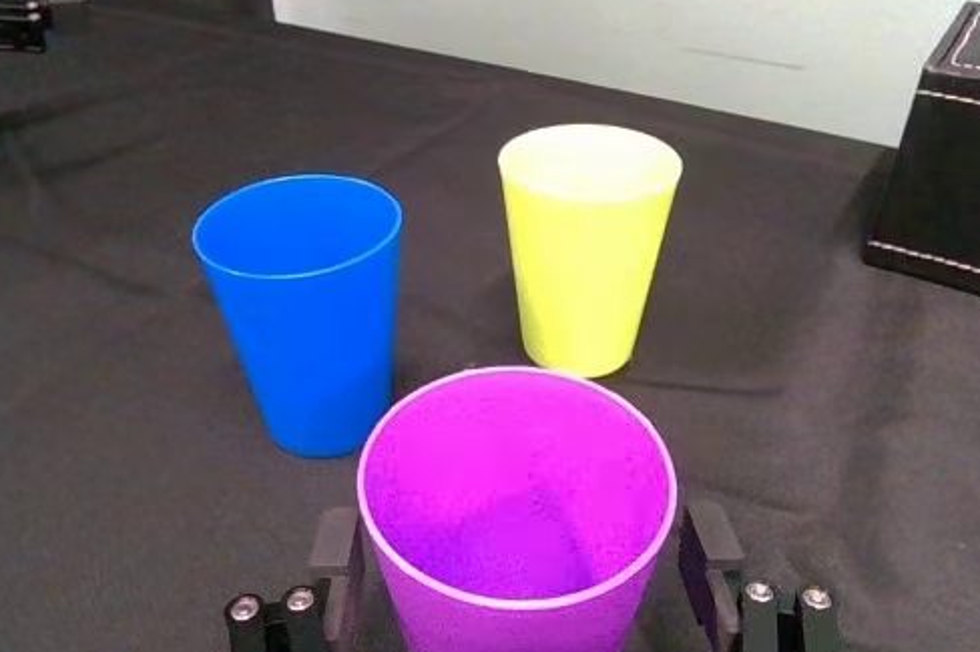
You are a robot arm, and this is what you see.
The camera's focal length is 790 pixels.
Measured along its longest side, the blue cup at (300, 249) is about 0.094m.
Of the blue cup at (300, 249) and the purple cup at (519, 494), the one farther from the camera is the blue cup.
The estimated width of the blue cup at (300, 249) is 0.052m.
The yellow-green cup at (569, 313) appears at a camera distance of 0.283m.
